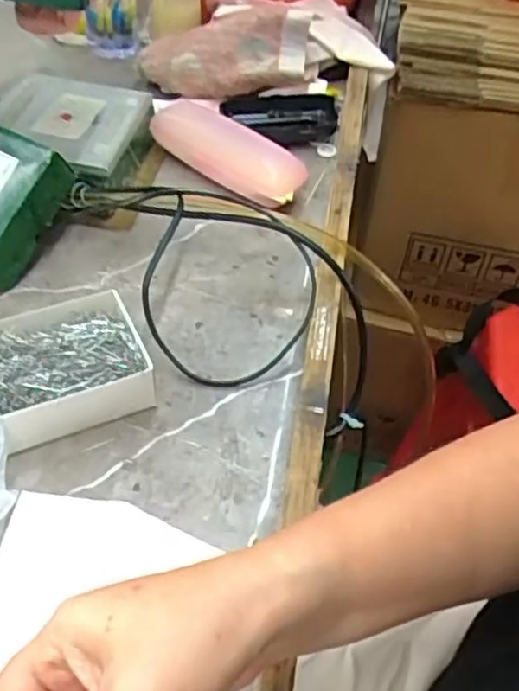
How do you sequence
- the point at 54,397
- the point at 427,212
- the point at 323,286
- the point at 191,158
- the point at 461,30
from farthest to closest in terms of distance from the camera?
1. the point at 427,212
2. the point at 461,30
3. the point at 191,158
4. the point at 323,286
5. the point at 54,397

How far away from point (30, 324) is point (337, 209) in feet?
0.863

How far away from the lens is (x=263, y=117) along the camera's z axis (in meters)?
0.672

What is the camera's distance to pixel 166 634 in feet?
0.801

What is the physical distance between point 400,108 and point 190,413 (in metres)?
0.436

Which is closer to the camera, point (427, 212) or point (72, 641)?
point (72, 641)

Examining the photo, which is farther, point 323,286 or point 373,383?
point 373,383

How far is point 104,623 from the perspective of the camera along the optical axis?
9.86 inches

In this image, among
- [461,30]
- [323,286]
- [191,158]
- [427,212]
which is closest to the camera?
[323,286]

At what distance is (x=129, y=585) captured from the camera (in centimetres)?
26.3

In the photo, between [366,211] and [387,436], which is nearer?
[366,211]

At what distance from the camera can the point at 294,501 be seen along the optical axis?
15.50 inches

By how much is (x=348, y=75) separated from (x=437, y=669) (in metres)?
0.569

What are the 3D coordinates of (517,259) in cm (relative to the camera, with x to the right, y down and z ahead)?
(31.1, -10.4, 84.8)

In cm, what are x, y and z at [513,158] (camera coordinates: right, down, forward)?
(27.0, -19.8, 75.2)

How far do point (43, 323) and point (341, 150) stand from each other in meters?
0.315

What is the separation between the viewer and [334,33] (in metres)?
0.698

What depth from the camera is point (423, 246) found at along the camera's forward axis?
2.859ft

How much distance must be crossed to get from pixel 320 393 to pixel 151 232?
218 mm

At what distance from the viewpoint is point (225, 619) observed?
250 millimetres

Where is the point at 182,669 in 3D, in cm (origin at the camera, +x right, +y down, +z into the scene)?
(-2.7, 11.2, 23.8)

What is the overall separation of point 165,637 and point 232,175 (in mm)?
421

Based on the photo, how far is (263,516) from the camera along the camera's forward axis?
412 millimetres
